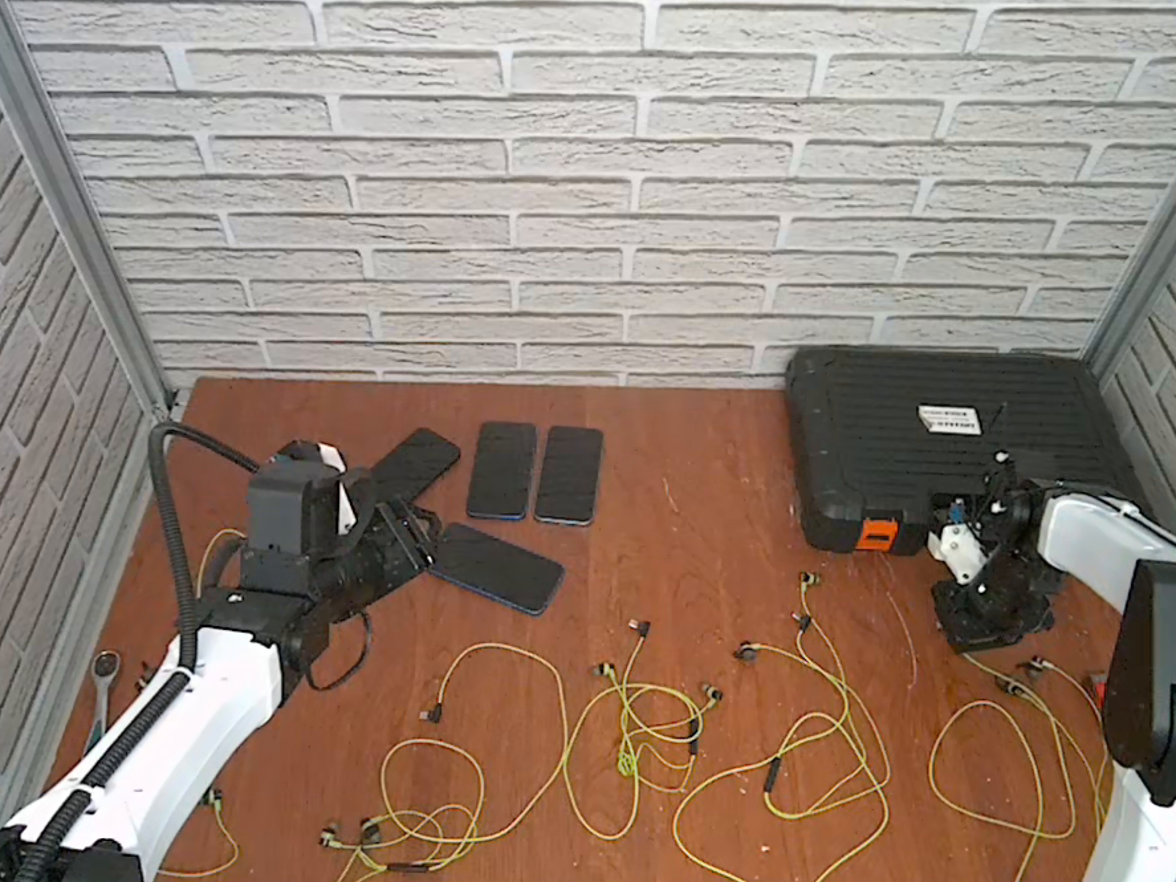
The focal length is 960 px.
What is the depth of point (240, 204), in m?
1.060
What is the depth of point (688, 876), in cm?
86.0
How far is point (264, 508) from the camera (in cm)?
65.6
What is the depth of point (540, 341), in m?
1.210
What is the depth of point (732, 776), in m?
0.920
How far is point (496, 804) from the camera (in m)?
0.902
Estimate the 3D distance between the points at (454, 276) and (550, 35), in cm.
31.1
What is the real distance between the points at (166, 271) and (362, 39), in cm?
38.4
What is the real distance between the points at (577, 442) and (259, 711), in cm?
66.2
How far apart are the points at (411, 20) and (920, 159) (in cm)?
54.3
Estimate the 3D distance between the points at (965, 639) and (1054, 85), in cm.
55.6
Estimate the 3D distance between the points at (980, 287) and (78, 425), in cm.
106.2
